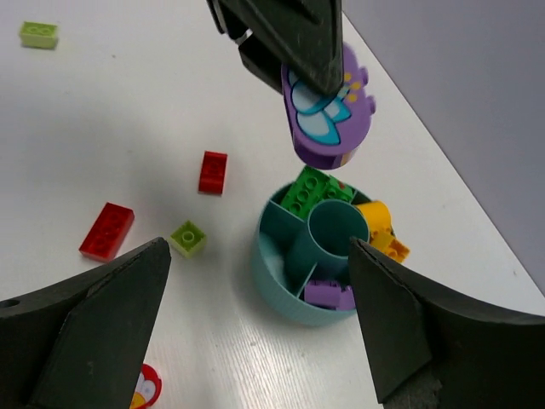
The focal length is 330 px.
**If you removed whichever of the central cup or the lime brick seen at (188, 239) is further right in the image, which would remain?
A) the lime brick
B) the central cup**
A

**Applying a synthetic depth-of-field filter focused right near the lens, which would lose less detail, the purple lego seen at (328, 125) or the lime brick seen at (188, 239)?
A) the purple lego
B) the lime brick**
A

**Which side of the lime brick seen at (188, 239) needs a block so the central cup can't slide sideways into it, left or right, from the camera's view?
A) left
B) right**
B

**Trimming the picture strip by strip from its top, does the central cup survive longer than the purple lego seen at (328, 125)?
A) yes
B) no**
A

